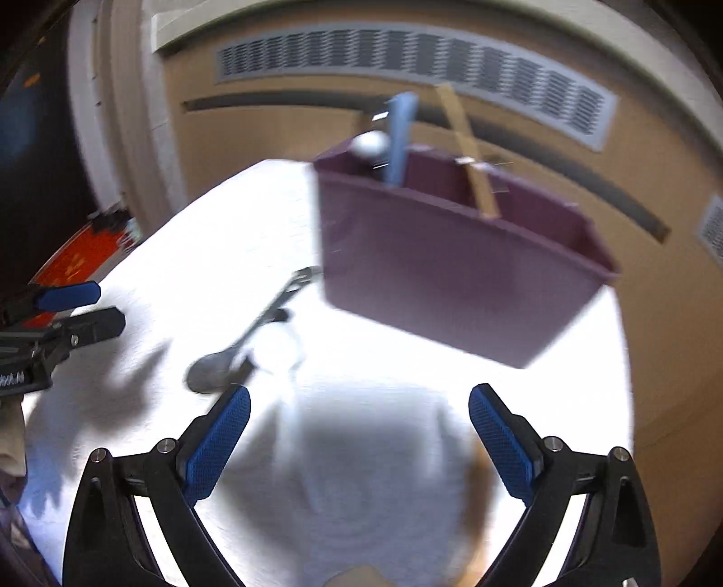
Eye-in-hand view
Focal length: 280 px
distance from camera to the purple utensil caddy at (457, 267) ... 13.9 cm
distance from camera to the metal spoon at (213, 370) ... 16.6 cm
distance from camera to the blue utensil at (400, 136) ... 15.5 cm
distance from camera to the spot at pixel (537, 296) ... 13.0 cm
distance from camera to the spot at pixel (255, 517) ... 11.4 cm
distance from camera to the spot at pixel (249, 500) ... 12.0 cm
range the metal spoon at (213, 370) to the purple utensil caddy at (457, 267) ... 16.6 cm
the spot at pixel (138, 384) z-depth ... 15.2 cm
